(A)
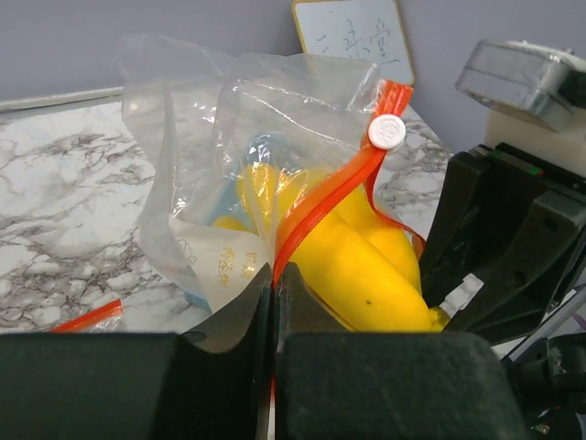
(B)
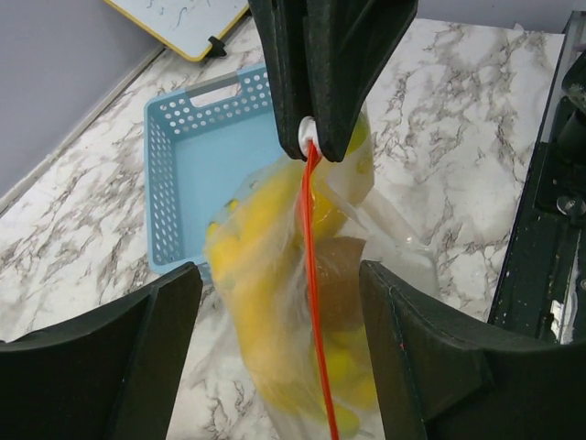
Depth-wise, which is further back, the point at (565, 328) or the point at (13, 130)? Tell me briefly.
The point at (13, 130), I'd say.

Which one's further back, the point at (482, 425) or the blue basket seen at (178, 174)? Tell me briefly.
Probably the blue basket seen at (178, 174).

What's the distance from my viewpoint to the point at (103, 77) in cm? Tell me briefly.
Somewhere near 69.0 cm.

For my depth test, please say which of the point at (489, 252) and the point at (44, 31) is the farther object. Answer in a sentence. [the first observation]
It would be the point at (44, 31).

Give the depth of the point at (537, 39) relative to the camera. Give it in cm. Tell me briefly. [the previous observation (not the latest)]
About 64.3 cm from the camera.

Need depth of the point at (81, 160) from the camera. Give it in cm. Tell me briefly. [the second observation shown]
Maybe 61.1 cm.

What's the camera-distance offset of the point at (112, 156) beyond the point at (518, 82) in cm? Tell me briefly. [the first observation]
Looks like 43.2 cm.

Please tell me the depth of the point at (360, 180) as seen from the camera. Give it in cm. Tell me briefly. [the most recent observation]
Close to 17.9 cm.

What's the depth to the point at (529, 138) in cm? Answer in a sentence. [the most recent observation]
The point at (529, 138) sits about 48.3 cm away.

